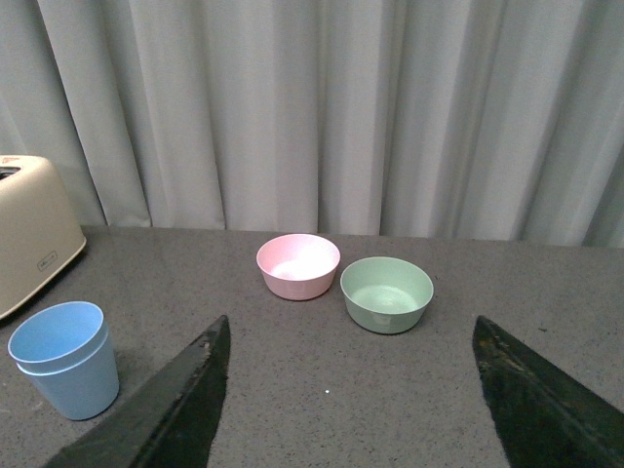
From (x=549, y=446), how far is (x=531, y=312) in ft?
1.723

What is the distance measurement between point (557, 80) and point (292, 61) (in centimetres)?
38.6

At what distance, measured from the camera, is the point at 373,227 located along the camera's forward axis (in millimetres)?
718

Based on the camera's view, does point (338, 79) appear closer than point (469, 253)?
Yes

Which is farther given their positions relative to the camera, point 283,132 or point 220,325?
point 283,132

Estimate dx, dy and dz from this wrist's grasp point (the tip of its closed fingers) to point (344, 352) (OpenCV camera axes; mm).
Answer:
(31, 114, 366)

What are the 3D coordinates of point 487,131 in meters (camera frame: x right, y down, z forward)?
(0.291, -0.179, 0.641)

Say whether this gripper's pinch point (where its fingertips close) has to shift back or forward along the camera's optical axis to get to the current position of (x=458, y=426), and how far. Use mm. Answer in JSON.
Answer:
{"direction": "forward", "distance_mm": 282}

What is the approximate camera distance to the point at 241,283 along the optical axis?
0.589m

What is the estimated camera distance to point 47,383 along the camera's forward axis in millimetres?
348

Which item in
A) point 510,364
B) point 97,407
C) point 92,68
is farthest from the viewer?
point 92,68

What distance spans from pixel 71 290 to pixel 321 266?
377 mm

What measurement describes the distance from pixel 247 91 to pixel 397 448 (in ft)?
1.706

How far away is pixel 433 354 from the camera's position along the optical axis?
46.3cm

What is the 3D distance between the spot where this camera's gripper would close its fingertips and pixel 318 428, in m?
0.325

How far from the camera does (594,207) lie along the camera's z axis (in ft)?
2.168

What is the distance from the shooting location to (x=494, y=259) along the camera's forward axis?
2.127 ft

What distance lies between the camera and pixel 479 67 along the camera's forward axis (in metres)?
0.590

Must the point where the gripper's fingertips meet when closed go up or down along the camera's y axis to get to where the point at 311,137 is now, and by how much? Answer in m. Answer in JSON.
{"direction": "up", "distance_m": 0.188}

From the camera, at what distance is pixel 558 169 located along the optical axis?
2.182ft

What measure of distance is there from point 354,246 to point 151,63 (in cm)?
42.8

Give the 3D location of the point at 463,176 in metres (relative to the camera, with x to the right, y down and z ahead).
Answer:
(0.269, -0.110, 0.689)

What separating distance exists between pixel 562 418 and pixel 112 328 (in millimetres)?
541

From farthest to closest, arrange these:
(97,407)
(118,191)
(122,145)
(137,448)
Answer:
(118,191) > (122,145) > (97,407) > (137,448)

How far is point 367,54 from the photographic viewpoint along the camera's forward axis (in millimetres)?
556

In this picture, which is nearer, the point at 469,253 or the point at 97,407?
the point at 97,407

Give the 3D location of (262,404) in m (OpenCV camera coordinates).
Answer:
(-0.052, 0.173, 0.405)
